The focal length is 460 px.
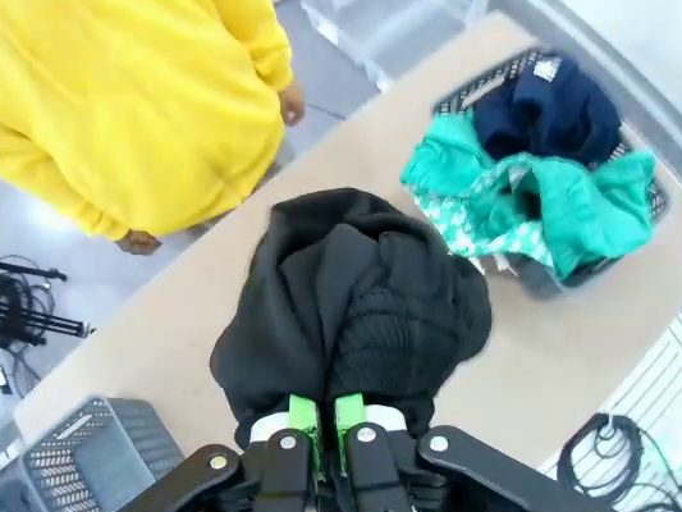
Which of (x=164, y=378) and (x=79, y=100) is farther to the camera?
(x=164, y=378)

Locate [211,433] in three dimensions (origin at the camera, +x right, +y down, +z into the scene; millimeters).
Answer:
(-194, 267, 643)

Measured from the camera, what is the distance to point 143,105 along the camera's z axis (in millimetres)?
588

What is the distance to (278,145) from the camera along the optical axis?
34.38 inches

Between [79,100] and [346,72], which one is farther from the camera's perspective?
[346,72]

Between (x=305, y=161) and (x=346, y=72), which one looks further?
(x=346, y=72)

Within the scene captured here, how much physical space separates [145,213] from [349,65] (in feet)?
4.241

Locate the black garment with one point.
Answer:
[352, 309]

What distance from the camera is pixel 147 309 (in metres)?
0.702

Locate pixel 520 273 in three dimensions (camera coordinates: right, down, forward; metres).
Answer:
(0.259, 0.026, 0.636)

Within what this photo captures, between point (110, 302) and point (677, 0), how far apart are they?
240.8 centimetres

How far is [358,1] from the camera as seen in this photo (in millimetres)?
1788

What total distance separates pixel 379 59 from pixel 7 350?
2.060 m

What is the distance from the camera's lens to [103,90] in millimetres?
532

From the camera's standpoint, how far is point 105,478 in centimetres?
64.0

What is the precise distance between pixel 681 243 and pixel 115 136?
88.9 centimetres

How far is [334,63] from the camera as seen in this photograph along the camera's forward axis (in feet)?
5.858

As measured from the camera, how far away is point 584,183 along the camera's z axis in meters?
0.470
